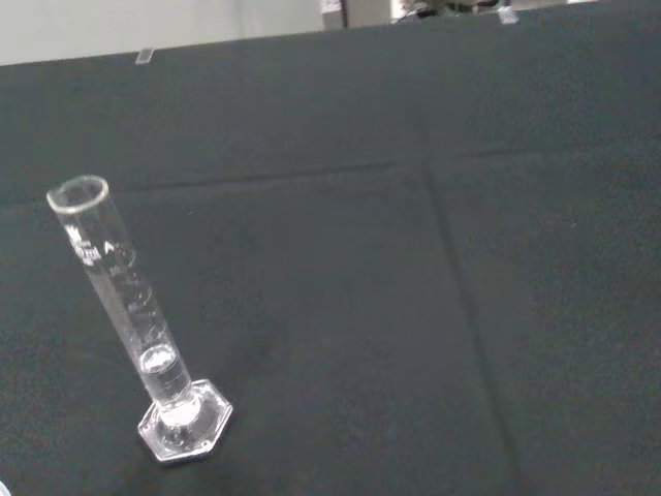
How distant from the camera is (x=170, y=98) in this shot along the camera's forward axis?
0.772 metres

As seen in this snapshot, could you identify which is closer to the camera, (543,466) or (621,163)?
(543,466)

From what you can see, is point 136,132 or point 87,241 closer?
point 87,241

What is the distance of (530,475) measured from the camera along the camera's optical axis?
37.7 centimetres

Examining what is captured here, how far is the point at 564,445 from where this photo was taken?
1.275 ft

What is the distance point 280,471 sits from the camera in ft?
1.293

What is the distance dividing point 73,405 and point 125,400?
36 mm

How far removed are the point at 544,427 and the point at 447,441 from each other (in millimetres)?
62

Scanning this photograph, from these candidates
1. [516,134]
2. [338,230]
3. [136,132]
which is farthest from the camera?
[136,132]

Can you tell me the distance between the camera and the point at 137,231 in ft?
1.922

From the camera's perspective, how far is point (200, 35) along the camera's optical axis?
1754 mm

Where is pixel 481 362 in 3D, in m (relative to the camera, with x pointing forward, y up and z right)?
(0.440, -0.079, 0.103)

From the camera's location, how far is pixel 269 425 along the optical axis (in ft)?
1.375

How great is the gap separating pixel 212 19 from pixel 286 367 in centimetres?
151.8

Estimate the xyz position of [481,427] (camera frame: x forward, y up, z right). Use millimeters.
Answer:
(404, -114, 94)

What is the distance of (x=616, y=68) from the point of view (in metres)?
0.719

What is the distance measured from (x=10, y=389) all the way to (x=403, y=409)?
0.285 m
